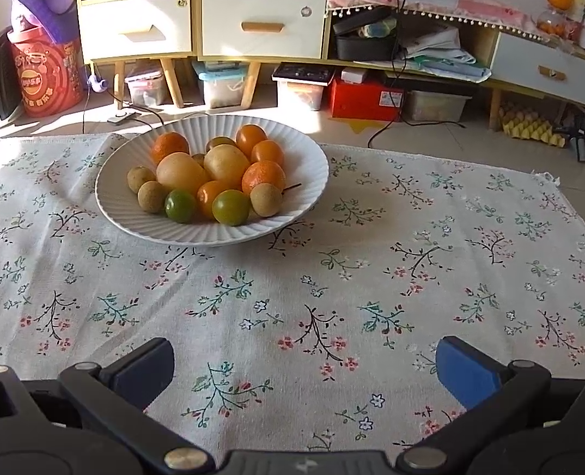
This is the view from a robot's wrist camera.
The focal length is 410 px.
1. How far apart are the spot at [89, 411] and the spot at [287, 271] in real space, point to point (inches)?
My estimate is 9.6 in.
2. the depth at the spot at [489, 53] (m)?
1.073 m or so.
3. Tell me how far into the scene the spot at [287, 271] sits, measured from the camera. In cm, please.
About 30.7 cm from the camera.
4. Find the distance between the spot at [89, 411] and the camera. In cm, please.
It's about 6.6 cm away.
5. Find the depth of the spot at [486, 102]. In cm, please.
Somewhere near 134.3 cm.
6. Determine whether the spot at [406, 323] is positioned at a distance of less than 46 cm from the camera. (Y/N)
Y
